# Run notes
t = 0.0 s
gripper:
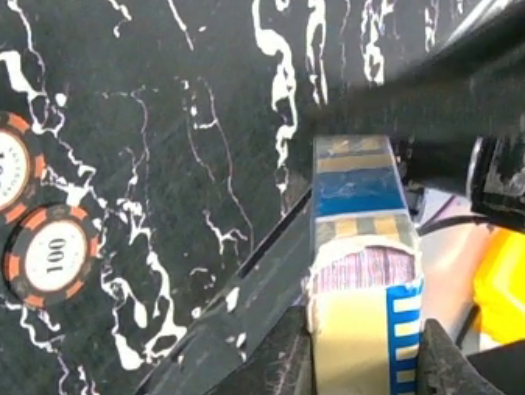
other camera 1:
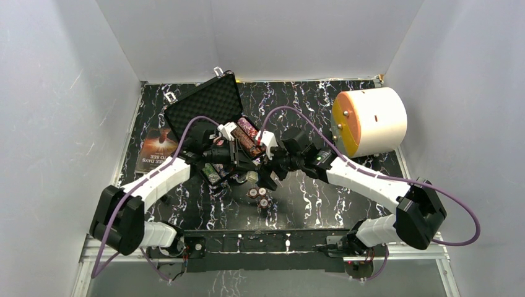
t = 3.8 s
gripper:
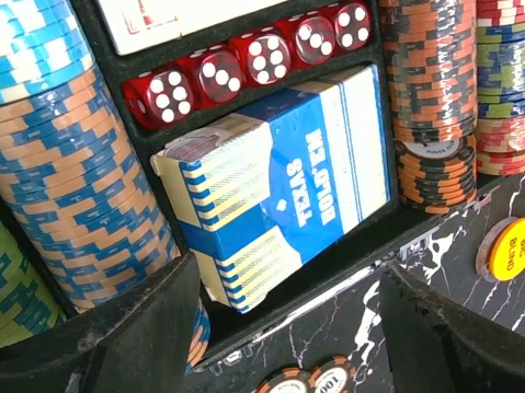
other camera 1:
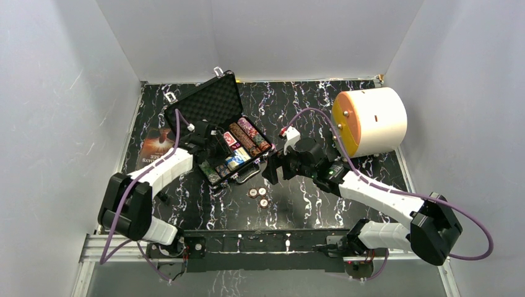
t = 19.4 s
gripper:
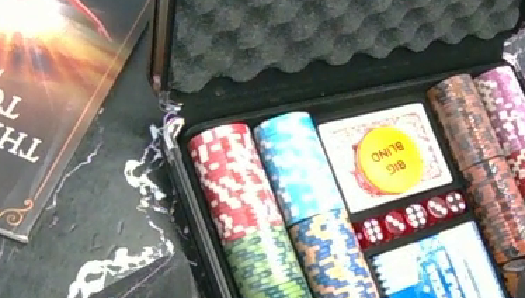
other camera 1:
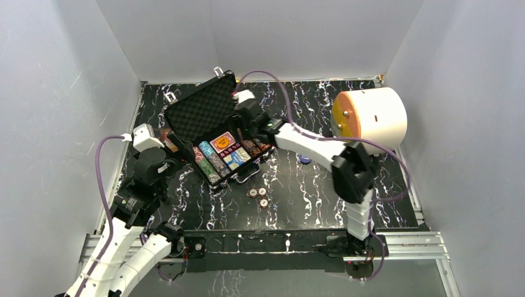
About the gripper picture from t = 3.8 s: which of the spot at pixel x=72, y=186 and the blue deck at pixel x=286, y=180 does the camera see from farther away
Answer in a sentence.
The blue deck at pixel x=286, y=180 is the farther one.
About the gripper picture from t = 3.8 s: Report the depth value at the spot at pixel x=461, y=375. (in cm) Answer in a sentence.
That's 7.4 centimetres.
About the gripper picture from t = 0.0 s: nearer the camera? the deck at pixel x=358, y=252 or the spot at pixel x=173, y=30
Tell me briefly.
the deck at pixel x=358, y=252
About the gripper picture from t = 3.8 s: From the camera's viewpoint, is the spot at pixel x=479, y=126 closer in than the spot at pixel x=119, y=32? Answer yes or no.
No.
